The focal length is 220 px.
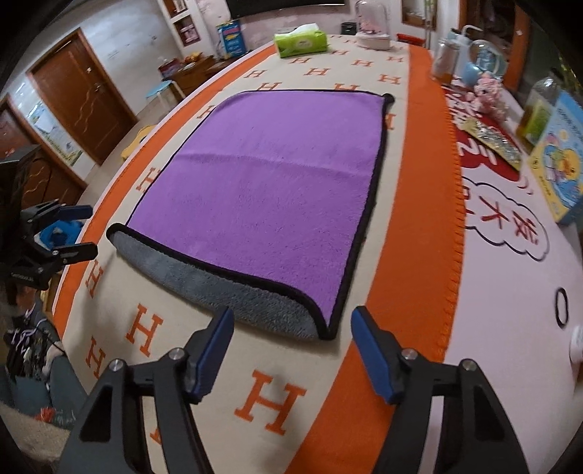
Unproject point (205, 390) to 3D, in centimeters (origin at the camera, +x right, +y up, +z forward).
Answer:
(-3.4, -5.4, 6.9)

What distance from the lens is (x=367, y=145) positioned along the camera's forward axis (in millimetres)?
225

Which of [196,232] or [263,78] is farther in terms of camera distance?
[263,78]

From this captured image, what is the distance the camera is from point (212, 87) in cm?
40.2

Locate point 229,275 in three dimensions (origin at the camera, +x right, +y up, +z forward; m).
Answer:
(-0.049, -0.020, 0.168)

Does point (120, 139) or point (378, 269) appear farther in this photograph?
point (120, 139)

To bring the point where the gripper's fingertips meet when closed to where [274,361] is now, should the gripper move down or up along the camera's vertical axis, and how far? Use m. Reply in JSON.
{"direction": "down", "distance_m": 0.050}

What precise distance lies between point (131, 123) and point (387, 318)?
366.2 centimetres

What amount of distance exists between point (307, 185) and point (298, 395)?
0.617 feet

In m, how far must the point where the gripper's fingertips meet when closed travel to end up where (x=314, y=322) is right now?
0.022

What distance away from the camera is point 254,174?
23.4 cm

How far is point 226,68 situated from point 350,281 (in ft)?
2.210

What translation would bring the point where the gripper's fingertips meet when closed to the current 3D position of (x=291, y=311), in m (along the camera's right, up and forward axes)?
(-0.002, -0.005, 0.019)

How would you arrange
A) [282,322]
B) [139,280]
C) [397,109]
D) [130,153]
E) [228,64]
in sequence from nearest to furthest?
[282,322]
[139,280]
[397,109]
[130,153]
[228,64]

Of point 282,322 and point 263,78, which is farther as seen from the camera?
point 263,78

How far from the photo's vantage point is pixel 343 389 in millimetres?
140

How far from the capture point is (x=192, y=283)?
0.178 metres

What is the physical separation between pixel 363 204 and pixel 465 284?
4.79 inches

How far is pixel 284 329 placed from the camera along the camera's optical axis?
150 millimetres

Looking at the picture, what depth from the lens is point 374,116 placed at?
0.246 metres

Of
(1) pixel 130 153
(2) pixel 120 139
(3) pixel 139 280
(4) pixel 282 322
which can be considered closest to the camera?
(4) pixel 282 322

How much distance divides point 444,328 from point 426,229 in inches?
3.56

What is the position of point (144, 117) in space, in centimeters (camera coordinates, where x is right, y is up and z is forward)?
(-213.5, 191.9, 225.9)

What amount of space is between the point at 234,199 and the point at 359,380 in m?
0.204

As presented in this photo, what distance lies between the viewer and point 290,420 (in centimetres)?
13.5

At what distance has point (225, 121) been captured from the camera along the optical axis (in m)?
0.299

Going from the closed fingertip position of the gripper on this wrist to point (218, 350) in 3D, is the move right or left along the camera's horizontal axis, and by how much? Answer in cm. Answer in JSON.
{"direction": "left", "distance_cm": 3.5}
